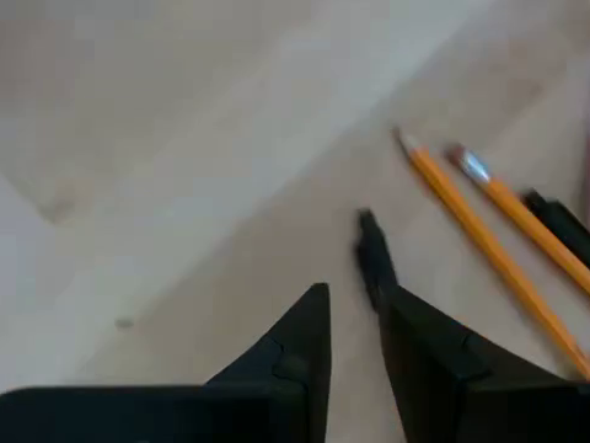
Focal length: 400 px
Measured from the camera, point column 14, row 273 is 6.2 in away.
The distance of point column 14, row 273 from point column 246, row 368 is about 5.4 in.
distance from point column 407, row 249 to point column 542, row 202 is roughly 2.6 in
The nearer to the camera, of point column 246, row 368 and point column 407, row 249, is point column 246, row 368.
